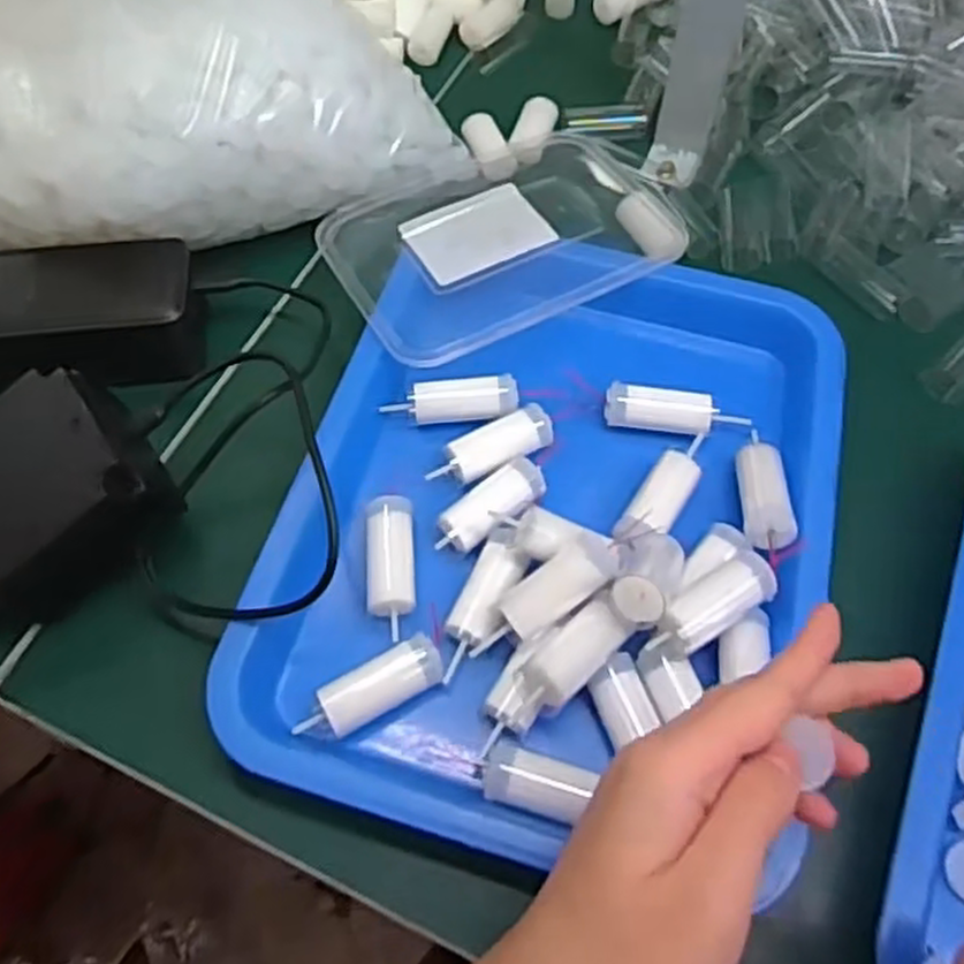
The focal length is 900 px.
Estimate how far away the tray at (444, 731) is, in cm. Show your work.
Edges: (250, 571), (832, 567)
Actual size ≈ 25.3 cm
Apparent size = √((832 − 250)² + (571 − 567)²) = 582 px
Depth = focal length × actual size / apparent size = 900 × 25.3 / 582 = 39.1 cm
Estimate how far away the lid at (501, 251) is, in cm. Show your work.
Edges: (358, 312), (656, 183)
Actual size ≈ 17.1 cm
Apparent size = √((656 − 358)² + (312 − 183)²) = 325 px
Depth = focal length × actual size / apparent size = 900 × 17.1 / 325 = 47.4 cm
